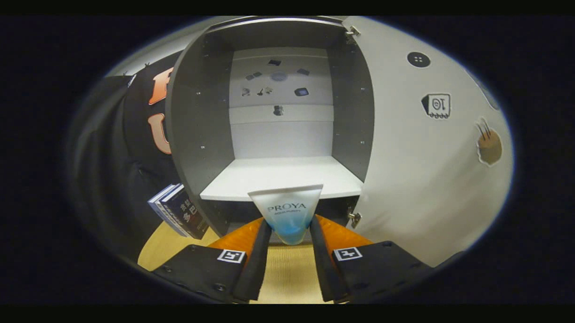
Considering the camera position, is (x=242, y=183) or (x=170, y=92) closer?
(x=170, y=92)

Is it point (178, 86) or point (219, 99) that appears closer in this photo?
point (178, 86)

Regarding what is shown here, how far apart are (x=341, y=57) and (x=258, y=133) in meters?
0.44

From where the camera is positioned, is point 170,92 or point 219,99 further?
point 219,99

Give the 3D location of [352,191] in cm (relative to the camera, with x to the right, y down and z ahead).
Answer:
(15.8, 7.3, 30.7)

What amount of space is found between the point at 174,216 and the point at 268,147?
48.9 cm

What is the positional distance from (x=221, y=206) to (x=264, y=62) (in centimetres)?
58.5

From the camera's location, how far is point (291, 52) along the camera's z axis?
1.506ft

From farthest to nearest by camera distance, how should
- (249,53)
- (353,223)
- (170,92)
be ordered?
1. (249,53)
2. (353,223)
3. (170,92)

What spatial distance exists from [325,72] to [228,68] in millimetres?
401

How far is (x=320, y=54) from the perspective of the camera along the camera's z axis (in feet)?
1.48

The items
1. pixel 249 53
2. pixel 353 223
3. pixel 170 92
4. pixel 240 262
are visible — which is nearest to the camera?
pixel 240 262

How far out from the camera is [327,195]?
0.32 m

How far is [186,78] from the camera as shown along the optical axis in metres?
0.20

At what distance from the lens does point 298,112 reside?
544 mm

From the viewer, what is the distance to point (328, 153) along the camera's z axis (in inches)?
23.10

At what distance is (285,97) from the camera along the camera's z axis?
0.53 meters

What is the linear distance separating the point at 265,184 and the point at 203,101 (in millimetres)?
282

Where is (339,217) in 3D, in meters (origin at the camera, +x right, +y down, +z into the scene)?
(0.201, 0.213, 0.473)

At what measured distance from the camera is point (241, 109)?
0.52 m

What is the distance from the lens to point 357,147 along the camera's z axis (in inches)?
14.01

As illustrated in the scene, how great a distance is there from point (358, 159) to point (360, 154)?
18mm

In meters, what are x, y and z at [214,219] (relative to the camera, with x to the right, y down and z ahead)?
(-0.208, 0.175, 0.345)
